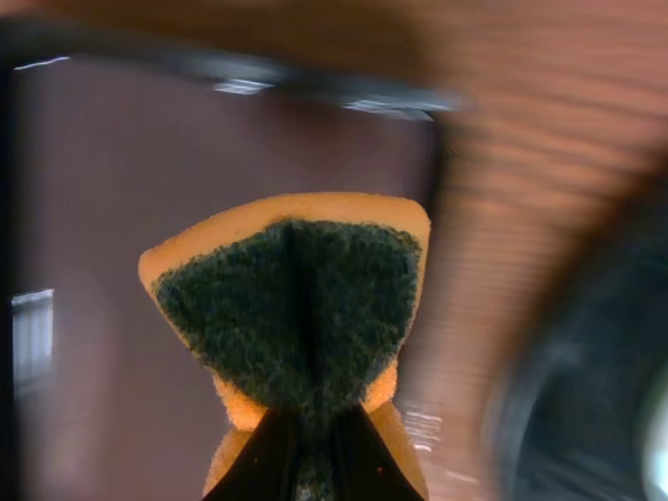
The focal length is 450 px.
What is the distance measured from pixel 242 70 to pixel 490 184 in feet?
0.406

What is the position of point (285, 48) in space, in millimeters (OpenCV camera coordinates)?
(-21, -86, 190)

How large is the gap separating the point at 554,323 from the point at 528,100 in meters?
0.113

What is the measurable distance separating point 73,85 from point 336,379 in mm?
177

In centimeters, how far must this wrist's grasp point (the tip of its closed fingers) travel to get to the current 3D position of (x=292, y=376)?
1.6

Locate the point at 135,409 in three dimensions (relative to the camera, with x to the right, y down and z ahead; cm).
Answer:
(-10.4, 8.3, 23.2)

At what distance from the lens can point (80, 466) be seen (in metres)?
0.238

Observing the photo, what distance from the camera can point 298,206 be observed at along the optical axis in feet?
0.289

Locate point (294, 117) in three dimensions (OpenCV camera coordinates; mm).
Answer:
(-18, -58, 197)

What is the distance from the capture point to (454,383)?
9.73 inches

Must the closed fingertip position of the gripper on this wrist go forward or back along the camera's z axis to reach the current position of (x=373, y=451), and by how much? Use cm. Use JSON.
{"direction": "back", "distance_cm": 2.9}

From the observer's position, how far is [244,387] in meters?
0.083

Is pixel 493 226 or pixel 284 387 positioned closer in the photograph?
pixel 284 387

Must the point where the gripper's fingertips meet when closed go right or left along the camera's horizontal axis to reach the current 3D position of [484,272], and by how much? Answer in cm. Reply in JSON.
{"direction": "right", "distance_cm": 8.0}

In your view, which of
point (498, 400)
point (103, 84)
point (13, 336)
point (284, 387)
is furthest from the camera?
point (498, 400)

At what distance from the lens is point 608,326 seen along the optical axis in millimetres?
237

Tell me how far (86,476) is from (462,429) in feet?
0.690

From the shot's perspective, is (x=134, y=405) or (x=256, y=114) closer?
(x=256, y=114)

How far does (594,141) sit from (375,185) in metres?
0.106

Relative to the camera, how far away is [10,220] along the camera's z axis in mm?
199

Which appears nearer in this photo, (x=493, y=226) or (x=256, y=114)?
(x=256, y=114)

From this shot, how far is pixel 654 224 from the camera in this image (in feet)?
0.736

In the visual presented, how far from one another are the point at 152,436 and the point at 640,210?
27.6 cm

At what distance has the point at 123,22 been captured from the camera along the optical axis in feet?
0.597

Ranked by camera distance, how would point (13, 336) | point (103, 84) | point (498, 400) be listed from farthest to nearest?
1. point (498, 400)
2. point (13, 336)
3. point (103, 84)

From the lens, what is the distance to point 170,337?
222 millimetres

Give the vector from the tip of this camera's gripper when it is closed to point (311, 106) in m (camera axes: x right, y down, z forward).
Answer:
(-0.006, -0.097, 0.102)
